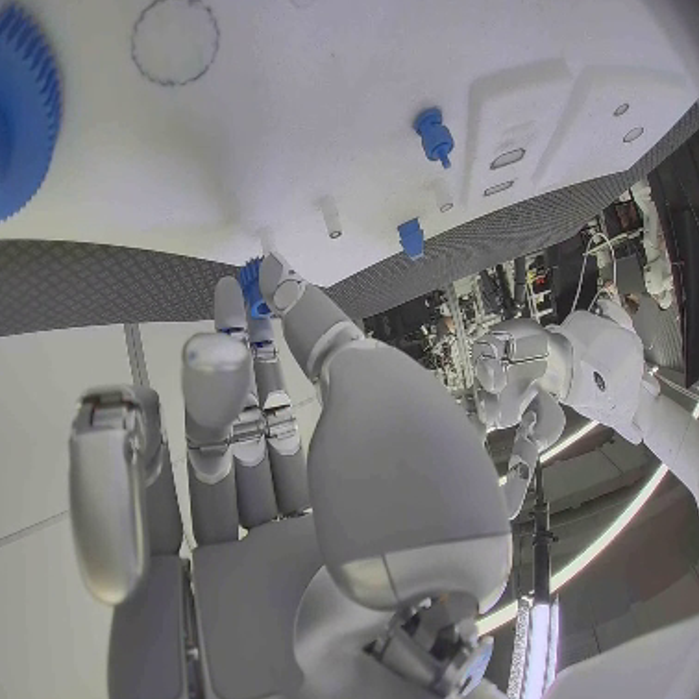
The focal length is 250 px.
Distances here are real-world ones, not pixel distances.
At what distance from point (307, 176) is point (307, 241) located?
0.225 ft

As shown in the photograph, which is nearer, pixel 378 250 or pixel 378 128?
pixel 378 128

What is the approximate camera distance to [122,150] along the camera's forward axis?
5.4 centimetres

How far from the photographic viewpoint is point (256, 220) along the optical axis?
0.136m

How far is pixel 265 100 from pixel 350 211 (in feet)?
0.334

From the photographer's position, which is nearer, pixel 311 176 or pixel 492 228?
pixel 311 176

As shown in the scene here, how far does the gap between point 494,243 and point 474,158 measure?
0.970 ft

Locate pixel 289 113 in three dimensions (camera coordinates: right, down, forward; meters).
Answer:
(-0.021, -0.073, 0.078)

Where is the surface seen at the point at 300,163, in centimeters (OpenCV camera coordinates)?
(-2.2, -7.2, 10.6)

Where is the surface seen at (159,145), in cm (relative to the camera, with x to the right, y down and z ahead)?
(-6.6, -6.1, 6.3)

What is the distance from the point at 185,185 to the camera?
0.086m

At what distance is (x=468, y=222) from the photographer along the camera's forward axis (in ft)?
0.836

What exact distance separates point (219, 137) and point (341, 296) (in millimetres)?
330

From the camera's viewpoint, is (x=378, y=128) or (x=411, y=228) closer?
(x=378, y=128)

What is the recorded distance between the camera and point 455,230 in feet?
0.892

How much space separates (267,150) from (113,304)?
160mm

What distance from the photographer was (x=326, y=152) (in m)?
0.106

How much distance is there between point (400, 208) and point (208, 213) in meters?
0.137

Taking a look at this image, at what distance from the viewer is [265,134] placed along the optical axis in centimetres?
8.3

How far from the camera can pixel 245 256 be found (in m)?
0.169

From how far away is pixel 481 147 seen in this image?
0.390 ft

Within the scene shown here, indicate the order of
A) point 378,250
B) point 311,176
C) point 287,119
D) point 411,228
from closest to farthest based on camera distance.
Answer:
point 287,119, point 311,176, point 411,228, point 378,250

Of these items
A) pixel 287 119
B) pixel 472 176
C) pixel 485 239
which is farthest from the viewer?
pixel 485 239
